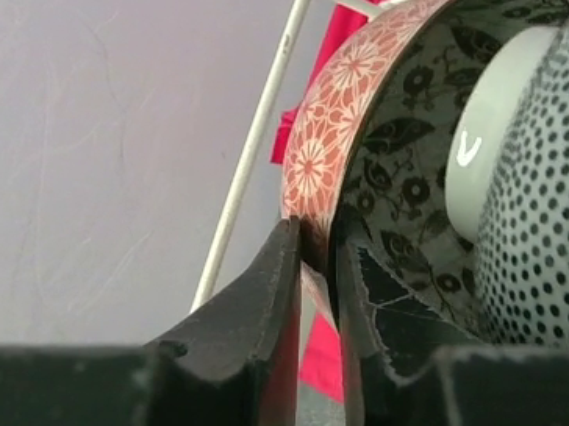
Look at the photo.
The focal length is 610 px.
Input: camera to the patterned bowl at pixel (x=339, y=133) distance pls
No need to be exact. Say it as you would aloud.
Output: Thirteen centimetres.
